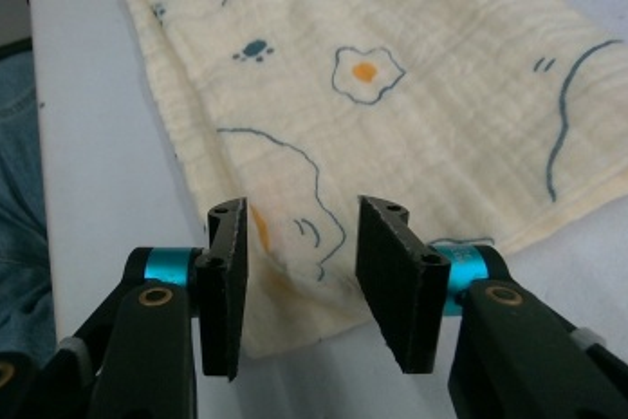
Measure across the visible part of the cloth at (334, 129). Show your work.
Real span ≈ 16.5 cm
Endpoints: (186, 183), (607, 31)
Span in the image = √((607 - 186)² + (183 - 31)²) = 448 px
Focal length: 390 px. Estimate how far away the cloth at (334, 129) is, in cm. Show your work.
Depth = focal length · real span / span in the image = 390 · 16.5 / 448 = 14.4 cm
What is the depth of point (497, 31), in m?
0.15
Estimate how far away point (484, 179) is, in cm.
12.3
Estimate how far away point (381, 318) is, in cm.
8.3
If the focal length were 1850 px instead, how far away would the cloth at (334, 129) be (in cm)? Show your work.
Depth = focal length · real span / span in the image = 1850 · 16.5 / 448 = 68.1 cm
